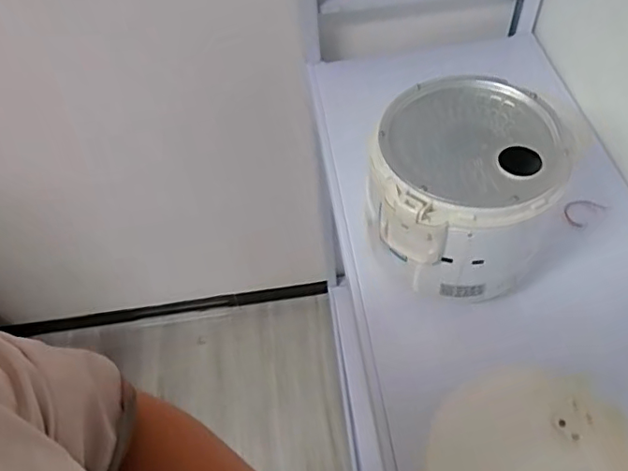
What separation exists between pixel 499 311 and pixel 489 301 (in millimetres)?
16

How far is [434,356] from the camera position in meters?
0.672

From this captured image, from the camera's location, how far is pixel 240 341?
5.680 feet

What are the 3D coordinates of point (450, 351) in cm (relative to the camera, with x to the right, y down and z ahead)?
(16.7, 14.2, 66.4)

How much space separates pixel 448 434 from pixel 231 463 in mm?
235

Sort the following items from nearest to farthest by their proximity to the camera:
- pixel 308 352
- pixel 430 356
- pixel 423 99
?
pixel 423 99
pixel 430 356
pixel 308 352

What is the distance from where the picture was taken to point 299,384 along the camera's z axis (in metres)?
1.696

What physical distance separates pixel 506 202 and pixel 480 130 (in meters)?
0.100

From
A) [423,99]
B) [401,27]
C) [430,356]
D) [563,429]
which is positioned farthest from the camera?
[401,27]

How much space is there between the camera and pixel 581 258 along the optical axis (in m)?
0.673

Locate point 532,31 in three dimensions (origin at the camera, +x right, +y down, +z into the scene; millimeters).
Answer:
(375, -351, 934)

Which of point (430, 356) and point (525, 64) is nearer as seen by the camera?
point (430, 356)

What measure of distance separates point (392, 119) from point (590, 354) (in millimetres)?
353

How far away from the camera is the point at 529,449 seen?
0.517 metres

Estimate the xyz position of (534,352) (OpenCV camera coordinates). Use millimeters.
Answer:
(257, 136, 631)

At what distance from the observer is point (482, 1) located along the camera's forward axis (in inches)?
36.25

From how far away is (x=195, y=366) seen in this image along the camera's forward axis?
1729 mm

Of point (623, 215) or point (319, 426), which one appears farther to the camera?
point (319, 426)

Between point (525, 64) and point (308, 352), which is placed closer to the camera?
point (525, 64)

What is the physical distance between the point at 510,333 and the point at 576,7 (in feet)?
1.933

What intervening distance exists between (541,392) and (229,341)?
131.0 centimetres

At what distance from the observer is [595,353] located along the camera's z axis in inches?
24.64

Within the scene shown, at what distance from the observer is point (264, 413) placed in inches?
67.58
